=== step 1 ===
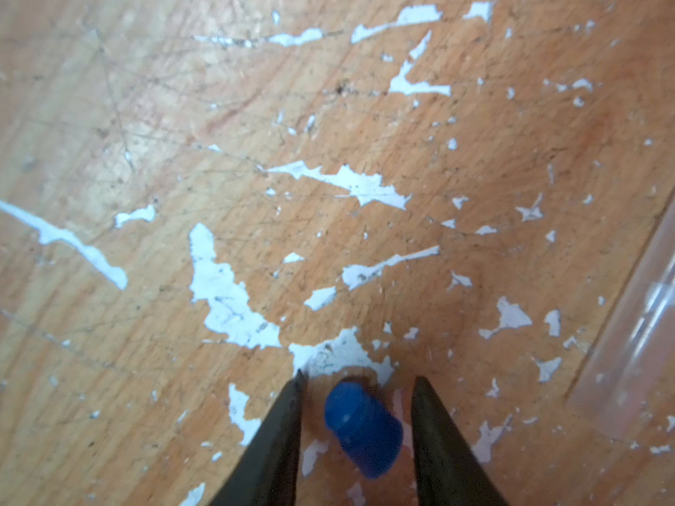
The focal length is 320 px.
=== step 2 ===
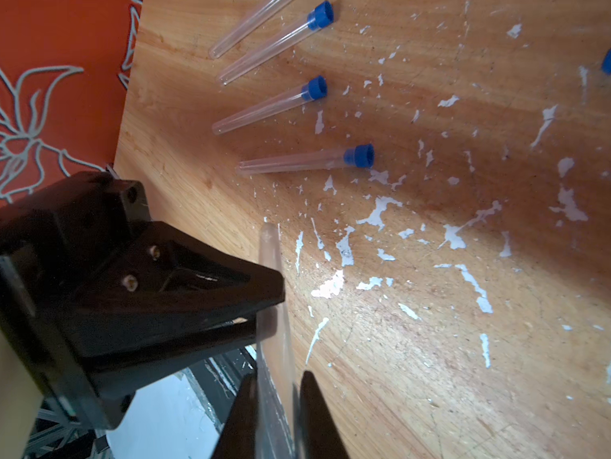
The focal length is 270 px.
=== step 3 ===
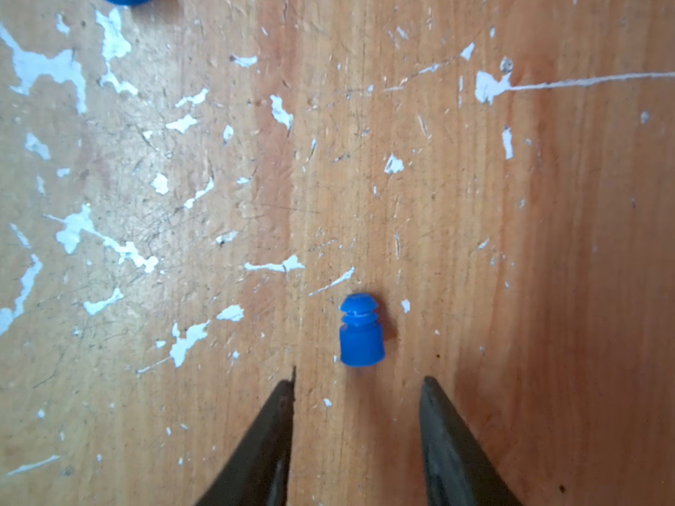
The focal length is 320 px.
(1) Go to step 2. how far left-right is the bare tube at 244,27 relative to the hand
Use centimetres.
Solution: left 4
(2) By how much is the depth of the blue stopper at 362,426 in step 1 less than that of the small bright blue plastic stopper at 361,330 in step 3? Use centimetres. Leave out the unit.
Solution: 3
